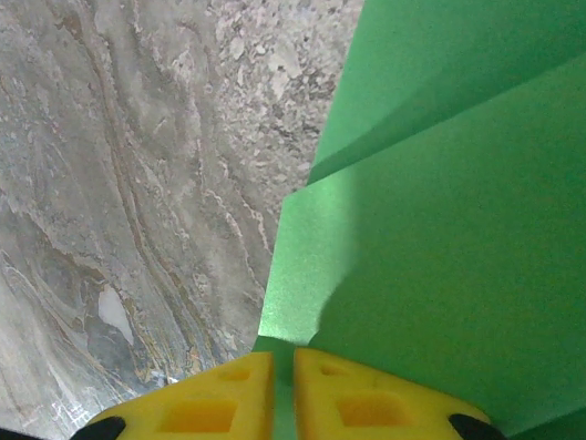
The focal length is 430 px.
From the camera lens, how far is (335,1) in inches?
2.75

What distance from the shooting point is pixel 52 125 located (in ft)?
0.47

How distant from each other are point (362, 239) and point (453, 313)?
0.058ft

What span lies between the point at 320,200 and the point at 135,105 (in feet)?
0.21

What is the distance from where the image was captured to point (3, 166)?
0.18 meters

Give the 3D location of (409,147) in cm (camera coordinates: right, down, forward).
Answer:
(1.7, -1.1, 6.4)

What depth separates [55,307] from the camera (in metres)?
0.18

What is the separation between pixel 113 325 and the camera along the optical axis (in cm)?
14.8

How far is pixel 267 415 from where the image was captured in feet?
0.22

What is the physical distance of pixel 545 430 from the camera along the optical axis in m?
0.07

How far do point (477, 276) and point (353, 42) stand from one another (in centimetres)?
4.1

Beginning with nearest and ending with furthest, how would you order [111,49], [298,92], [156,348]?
1. [298,92]
2. [111,49]
3. [156,348]

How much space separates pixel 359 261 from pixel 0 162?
17.5 cm

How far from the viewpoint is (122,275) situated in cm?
13.6

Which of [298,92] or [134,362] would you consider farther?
[134,362]

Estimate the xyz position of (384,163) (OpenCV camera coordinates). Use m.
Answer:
(0.014, -0.009, 0.067)

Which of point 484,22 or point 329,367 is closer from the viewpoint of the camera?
point 484,22

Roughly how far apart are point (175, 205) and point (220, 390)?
0.05 metres

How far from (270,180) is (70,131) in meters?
0.08

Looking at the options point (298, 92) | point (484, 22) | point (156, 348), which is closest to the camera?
point (484, 22)

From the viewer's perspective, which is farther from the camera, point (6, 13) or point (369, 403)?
point (6, 13)

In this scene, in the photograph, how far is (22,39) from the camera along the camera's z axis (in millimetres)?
141

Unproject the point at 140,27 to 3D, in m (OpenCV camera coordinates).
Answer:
(-0.037, -0.047, 0.102)
